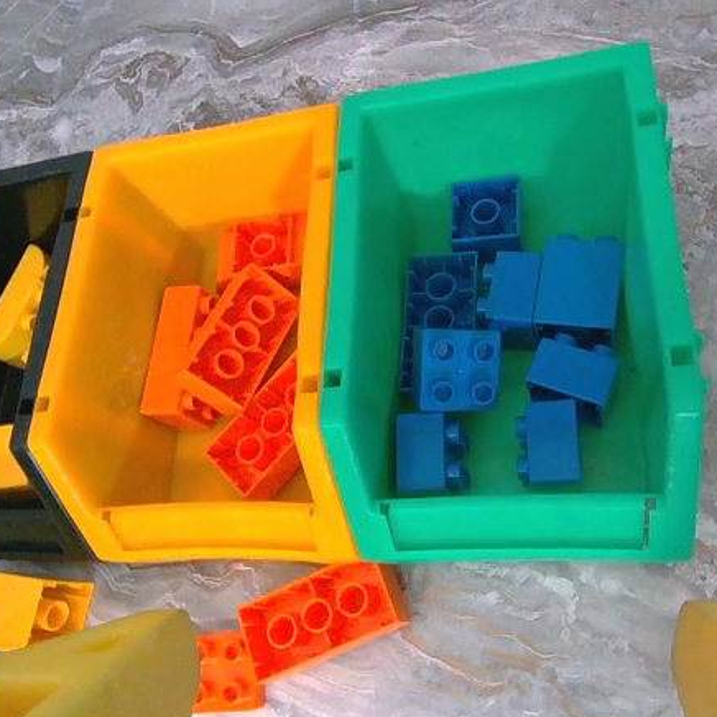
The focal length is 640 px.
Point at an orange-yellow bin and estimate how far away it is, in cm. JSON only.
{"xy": [138, 484], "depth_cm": 29.0}
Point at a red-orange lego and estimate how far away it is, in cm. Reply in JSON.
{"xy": [347, 605], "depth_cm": 25.6}
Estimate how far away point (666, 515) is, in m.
0.210
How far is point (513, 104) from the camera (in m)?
0.249
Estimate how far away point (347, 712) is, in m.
0.261
